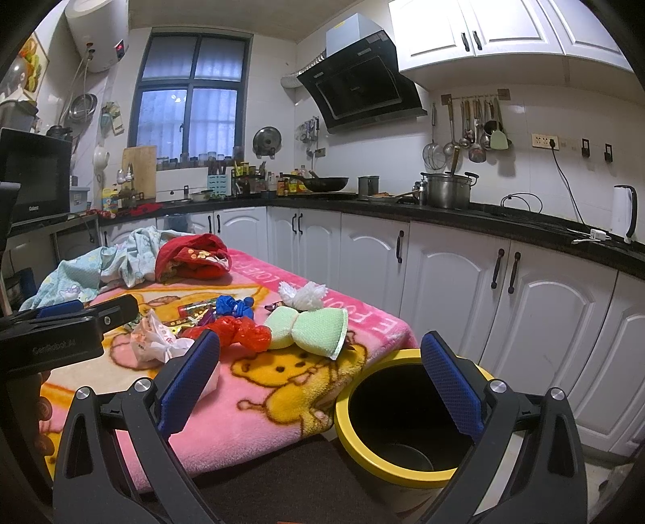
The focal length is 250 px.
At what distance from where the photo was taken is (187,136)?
1.86m

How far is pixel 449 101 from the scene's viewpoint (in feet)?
3.46

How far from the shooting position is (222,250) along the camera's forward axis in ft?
2.16

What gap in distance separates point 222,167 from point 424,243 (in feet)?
6.36

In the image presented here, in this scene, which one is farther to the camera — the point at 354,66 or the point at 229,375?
the point at 354,66

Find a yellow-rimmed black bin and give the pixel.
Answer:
[403,464]

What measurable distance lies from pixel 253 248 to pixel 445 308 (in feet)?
4.64

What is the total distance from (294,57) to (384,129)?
1738 mm

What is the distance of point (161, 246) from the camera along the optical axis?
622 mm

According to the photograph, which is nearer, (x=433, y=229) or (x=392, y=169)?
(x=433, y=229)

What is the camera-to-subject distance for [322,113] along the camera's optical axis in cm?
174.6

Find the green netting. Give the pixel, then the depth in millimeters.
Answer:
(311,331), 335 millimeters

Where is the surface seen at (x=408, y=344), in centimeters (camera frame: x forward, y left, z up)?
(43.5, -16.8, -15.2)

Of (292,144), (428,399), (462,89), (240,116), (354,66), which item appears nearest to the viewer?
(428,399)

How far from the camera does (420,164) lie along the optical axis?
1.32 m

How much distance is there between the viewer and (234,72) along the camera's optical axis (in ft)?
6.29

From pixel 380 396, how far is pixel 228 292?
1.321 ft

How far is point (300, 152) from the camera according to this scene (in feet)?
7.49

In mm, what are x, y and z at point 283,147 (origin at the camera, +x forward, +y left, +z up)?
(2304, 377, 1192)
